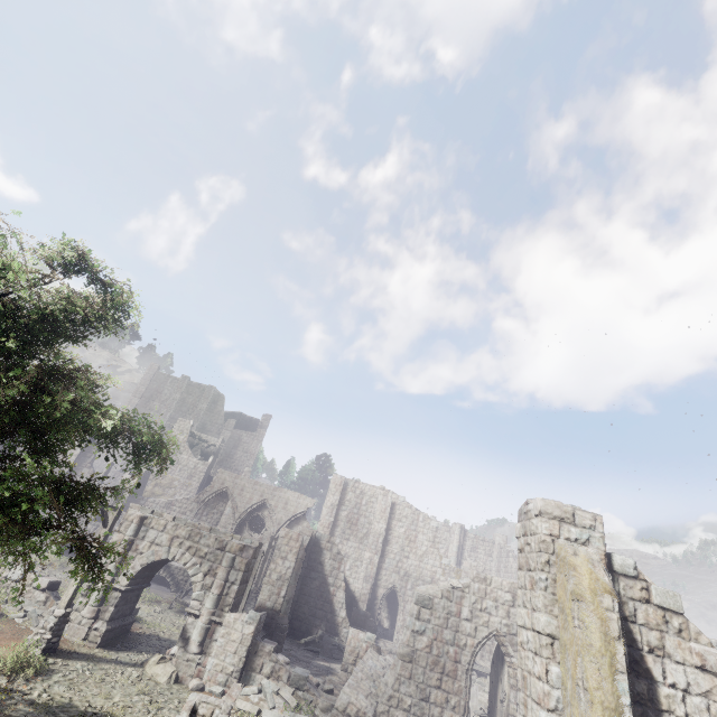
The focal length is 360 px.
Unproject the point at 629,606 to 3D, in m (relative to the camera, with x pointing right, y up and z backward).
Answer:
(5.48, -5.02, -7.26)

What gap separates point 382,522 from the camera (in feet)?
112

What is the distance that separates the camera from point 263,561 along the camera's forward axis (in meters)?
27.9

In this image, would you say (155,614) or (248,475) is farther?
(248,475)

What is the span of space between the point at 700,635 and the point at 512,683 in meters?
9.77

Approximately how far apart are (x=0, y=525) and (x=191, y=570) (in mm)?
13653

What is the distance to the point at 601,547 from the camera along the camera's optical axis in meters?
7.58

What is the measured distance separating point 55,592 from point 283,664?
10.3 meters

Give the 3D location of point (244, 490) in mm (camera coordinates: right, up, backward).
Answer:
(-11230, -13001, -35406)

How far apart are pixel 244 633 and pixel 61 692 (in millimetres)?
5735

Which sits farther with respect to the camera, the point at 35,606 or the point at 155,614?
the point at 155,614

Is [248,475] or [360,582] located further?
[248,475]

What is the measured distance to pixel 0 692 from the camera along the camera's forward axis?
9.27 m

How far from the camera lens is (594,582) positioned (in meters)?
6.58

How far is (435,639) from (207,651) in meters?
9.03

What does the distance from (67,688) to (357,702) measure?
30.4 ft

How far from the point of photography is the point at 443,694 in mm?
13438

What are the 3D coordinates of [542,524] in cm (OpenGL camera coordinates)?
(405, -365, -788)

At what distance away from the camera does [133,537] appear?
15.8 metres

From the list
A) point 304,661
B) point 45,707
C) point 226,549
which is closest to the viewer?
point 45,707

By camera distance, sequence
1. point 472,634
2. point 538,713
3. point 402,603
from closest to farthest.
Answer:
point 538,713
point 472,634
point 402,603

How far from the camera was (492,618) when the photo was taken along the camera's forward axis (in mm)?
14570

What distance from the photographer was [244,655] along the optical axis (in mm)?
13844
